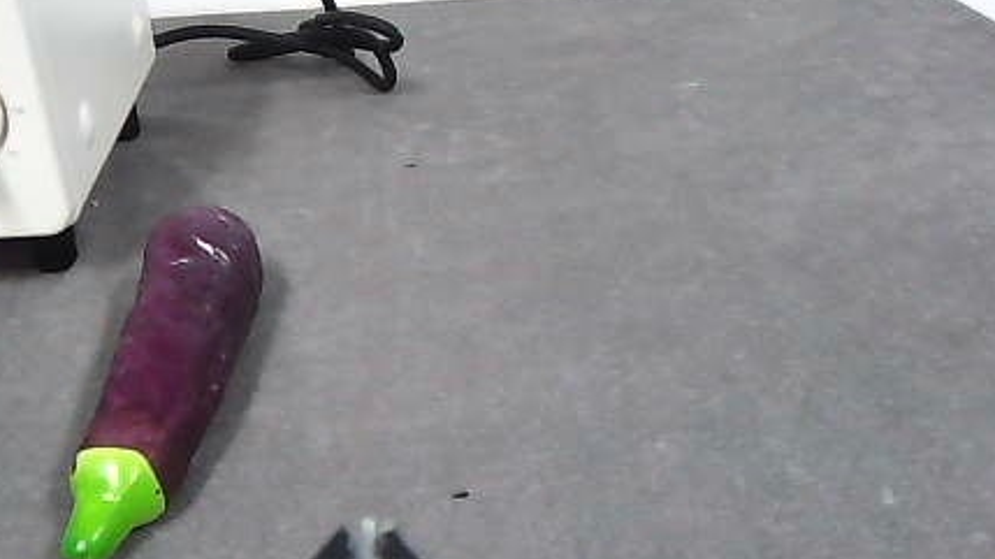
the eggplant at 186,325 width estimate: 3.4 cm.
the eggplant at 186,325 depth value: 33.8 cm.
